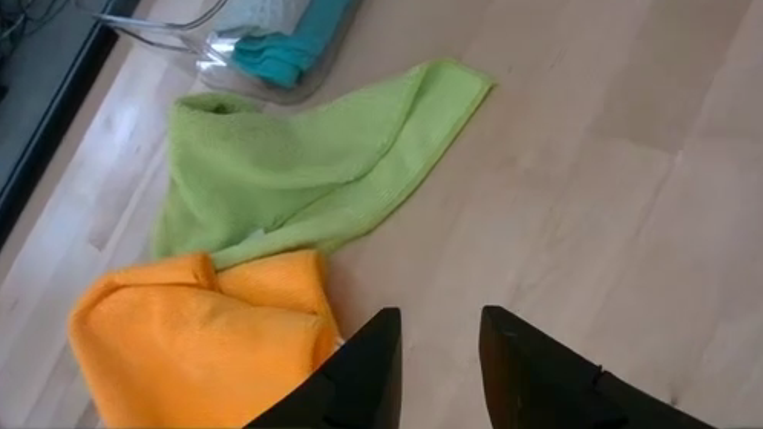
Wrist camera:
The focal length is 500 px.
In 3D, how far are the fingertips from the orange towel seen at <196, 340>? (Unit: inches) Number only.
8.7
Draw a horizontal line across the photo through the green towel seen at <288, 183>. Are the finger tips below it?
yes
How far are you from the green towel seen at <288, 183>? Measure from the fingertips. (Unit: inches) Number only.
9.2
